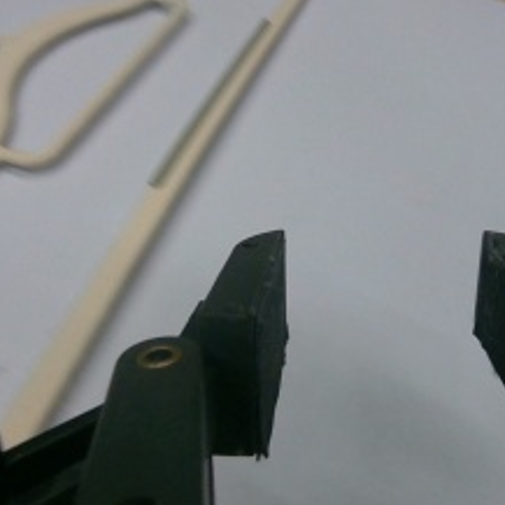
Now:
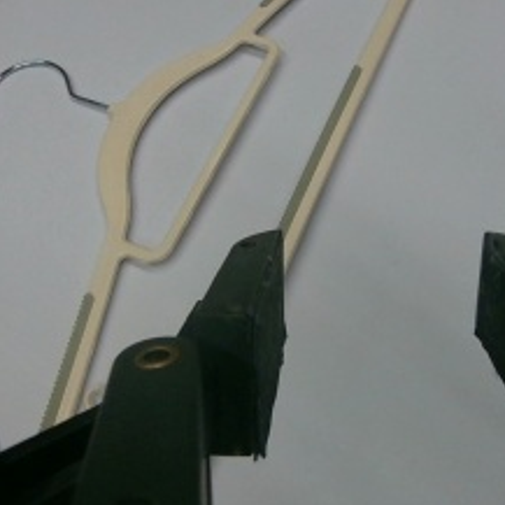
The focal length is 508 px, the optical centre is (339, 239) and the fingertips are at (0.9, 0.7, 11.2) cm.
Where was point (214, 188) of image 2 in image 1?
[110, 109]
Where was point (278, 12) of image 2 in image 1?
out of view
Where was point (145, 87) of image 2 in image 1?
[40, 27]
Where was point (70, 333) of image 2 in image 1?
out of view
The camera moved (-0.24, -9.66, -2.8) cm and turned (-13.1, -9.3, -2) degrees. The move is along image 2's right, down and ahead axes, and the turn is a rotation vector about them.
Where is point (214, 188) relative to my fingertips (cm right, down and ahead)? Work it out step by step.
Match in image 1: (110, 109)
Lens distortion: small
Without the rotation = (110, 109) rotated by (13.1, 9.3, 2) degrees = (195, -20)
Disparity in y = -20 − 188 = -208 px
Pixels from centre = -20 − 239 = -259 px
Depth = (focal length × move down − pixels from centre × move ahead) / disparity = (508 × (-9.66) − (-259) × (-2.8)) / (-208) = (-4907.28 − 725.2) / (-208) = -5632.48 / (-208) = 27.1 cm
Right of the camera = (x − centre x) × depth / focal length = (214 − 339) × 27.1 / 508 = -6.7 cm
Down from the camera = (y − centre y) × depth / focal length = (188 − 239) × 27.1 / 508 = -2.7 cm
From the fingertips = (right, down, depth) − fingertips = (-6.7, -2.7, 27.1) − (0.9, 0.7, 11.2) = (-7.6, -3.4, 15.9) cm
Between the fingers? no
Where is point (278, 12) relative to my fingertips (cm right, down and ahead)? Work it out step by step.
Match in image 1: out of view, so can't triangulate
Depth ≈ 32.5 cm
Right of the camera = (x − centre x) × depth / focal length = (278 − 339) × 32.5 / 508 = -3.9 cm
Down from the camera = (y − centre y) × depth / focal length = (12 − 239) × 32.5 / 508 = -14.5 cm
From the fingertips = (right, down, depth) − fingertips = (-3.9, -14.5, 32.5) − (0.9, 0.7, 11.2) = (-4.8, -15.2, 21.3) cm
Between the fingers? no
